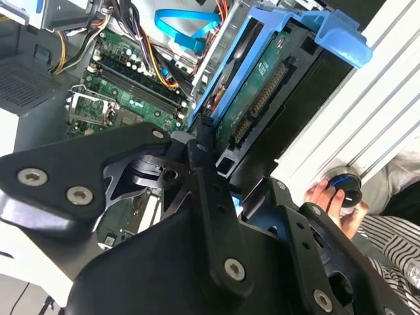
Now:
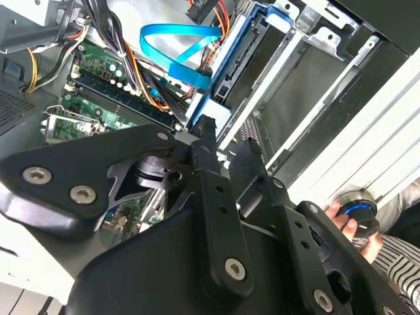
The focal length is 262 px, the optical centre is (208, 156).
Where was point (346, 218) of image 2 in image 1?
[333, 189]
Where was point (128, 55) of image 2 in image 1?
[144, 39]
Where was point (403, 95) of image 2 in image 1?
[380, 78]
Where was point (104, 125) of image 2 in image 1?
[119, 104]
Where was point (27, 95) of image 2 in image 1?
[54, 76]
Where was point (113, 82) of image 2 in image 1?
[128, 64]
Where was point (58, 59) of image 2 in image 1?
[81, 45]
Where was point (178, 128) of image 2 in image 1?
[184, 105]
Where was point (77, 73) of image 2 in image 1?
[99, 56]
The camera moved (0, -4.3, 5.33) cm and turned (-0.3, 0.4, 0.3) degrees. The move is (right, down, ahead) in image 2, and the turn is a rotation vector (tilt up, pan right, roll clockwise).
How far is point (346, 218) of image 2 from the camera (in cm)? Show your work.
Same point in image 1: (333, 189)
Lens distortion: small
Corrected for the turn = (333, 189) rotated by (0.3, -0.4, -0.3) degrees = (331, 187)
Parallax in y = 187 - 218 = -31 px
Pixels from centre = 187 - 156 = 31 px
Depth = (focal length * move down - pixels from centre * move ahead) / parallax = (262 * (-4.3) - 31 * 5.33) / (-31) = (-1126.6 - 165.23) / (-31) = -1291.83 / (-31) = 41.7 cm
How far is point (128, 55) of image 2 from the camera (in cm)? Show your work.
Same point in image 1: (144, 39)
Lens distortion: small
Corrected for the turn = (144, 39) rotated by (0.3, -0.4, -0.3) degrees = (141, 37)
Parallax in y = 37 - 55 = -18 px
Pixels from centre = 37 - 156 = -119 px
Depth = (focal length * move down - pixels from centre * move ahead) / parallax = (262 * (-4.3) - (-119) * 5.33) / (-18) = (-1126.6 - (-634.27)) / (-18) = -492.33 / (-18) = 27.4 cm
